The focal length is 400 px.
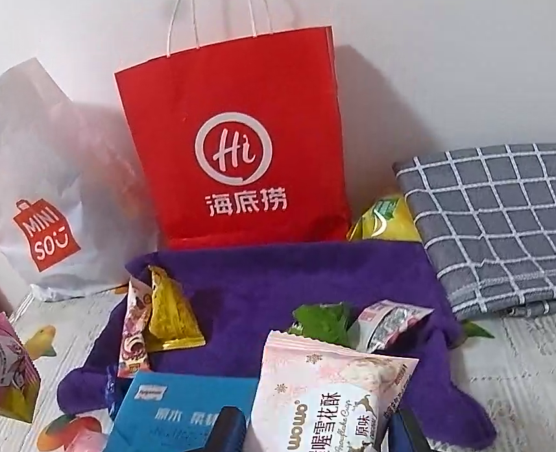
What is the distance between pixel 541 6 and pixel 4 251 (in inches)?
32.09

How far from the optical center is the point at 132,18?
0.474 metres

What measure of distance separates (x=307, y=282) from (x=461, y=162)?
0.247 metres

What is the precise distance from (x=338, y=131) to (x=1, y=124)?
1.227 feet

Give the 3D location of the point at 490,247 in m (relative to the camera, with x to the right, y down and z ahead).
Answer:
(0.226, 0.014, 0.388)

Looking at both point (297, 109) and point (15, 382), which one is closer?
point (15, 382)

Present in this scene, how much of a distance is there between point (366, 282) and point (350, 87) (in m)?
0.255

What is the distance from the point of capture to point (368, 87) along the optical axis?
1.620 feet

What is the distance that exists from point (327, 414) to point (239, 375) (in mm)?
261

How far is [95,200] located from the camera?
1.473 feet

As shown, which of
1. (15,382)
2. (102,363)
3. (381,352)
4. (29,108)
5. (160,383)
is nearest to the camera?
(15,382)

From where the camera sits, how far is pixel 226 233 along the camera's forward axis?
19.01 inches

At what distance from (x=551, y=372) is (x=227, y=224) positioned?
0.382 meters

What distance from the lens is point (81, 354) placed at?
1.340ft

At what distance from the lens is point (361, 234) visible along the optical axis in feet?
1.536

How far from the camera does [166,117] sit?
0.415 meters

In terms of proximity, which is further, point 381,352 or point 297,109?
point 297,109

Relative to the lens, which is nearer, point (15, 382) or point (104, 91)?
point (15, 382)

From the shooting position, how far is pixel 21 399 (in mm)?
154

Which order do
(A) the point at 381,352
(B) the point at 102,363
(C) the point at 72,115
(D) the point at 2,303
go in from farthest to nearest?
(D) the point at 2,303, (C) the point at 72,115, (B) the point at 102,363, (A) the point at 381,352

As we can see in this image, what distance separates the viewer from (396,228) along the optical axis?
445 millimetres

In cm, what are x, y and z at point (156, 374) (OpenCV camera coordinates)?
(-9.8, 11.1, 28.7)

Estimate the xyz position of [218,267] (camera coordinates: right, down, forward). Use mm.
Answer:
(-71, 48, 478)
